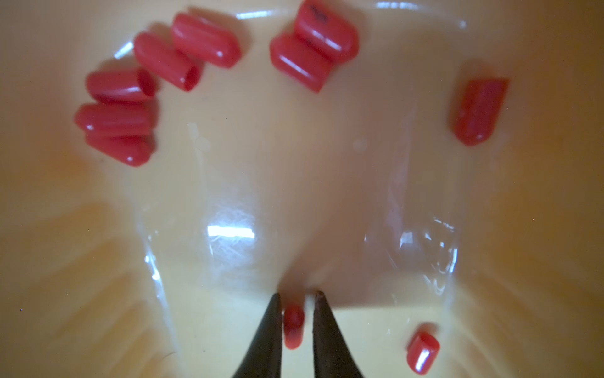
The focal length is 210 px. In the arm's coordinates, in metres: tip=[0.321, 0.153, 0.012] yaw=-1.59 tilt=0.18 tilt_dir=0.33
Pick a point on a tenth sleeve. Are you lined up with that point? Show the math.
Tenth sleeve: pixel (293, 322)
Spot straight below the gripper: (297, 302)
Error right in the picture ~ -0.002 m
Error up in the picture ~ -0.007 m
Picture right, in the arm's axes = (cos(yaw), sin(yaw)) = (cos(-1.59), sin(-1.59)) = (-0.019, -1.000)
Picture up, in the arm's axes = (-sin(yaw), cos(yaw)) = (1.000, -0.019)
Move = error right * picture right + error up * picture up = -0.002 * (-0.019, -1.000) + (-0.007) * (1.000, -0.019) = (-0.007, 0.002) m
New position = tip + move = (0.321, 0.153) + (-0.007, 0.002) = (0.314, 0.155) m
Distance to move = sqrt((-0.007)**2 + 0.002**2) = 0.007 m
Lined up (within 0.02 m)? 0.007 < 0.02, so yes
